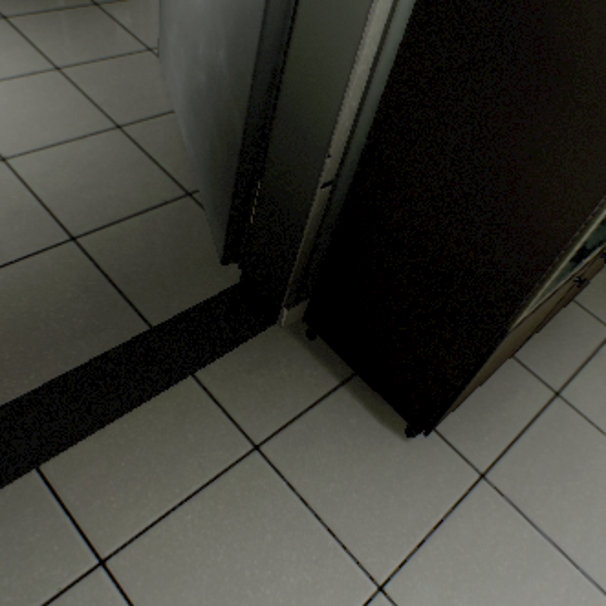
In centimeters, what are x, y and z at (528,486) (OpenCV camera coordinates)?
(70, 57, 183)

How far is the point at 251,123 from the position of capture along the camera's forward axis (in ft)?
5.48

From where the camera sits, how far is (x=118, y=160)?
2.39 m

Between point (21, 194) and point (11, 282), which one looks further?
point (21, 194)

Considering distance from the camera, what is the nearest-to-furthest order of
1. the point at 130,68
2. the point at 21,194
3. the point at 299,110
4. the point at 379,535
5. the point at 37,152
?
the point at 299,110, the point at 379,535, the point at 21,194, the point at 37,152, the point at 130,68

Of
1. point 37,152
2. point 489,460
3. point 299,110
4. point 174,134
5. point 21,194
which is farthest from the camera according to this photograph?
point 174,134

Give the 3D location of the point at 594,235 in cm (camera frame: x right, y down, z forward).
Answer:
(64, -15, 131)

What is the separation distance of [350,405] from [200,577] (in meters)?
0.69

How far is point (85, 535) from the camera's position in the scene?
57.0 inches

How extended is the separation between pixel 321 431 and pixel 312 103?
3.11 feet

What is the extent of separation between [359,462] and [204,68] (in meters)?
1.43

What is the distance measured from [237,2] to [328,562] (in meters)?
1.54

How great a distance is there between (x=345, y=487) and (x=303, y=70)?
1.14 meters

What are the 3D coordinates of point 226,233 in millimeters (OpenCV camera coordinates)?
(-262, -235, 1983)

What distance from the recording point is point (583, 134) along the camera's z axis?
41.7 inches

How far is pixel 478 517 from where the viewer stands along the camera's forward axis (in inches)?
67.8

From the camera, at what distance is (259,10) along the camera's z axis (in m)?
1.47

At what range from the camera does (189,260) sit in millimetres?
2118

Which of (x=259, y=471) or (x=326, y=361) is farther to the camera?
(x=326, y=361)

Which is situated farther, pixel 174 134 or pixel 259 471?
pixel 174 134

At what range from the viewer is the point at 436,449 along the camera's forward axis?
184cm

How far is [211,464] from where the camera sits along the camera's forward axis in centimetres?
164

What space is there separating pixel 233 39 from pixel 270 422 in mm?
1128
